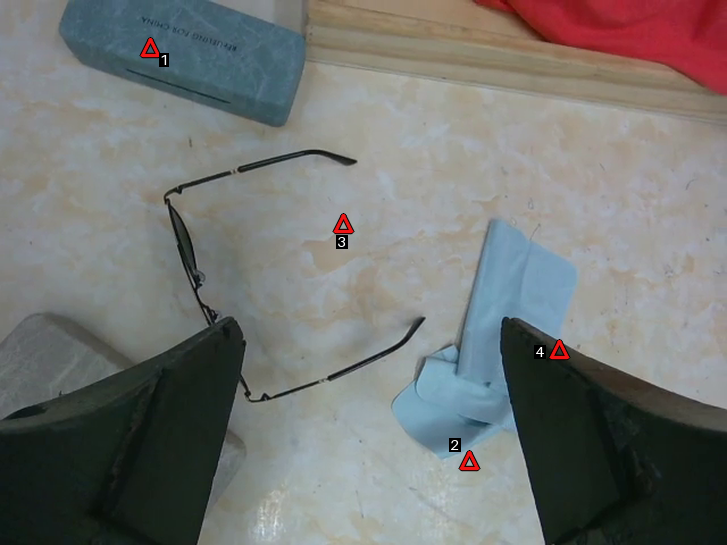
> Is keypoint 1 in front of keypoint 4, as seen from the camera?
No.
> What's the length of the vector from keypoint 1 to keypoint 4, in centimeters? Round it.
33
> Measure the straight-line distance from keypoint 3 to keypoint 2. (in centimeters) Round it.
21
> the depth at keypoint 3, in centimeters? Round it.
35
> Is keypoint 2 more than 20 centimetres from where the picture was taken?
Yes.
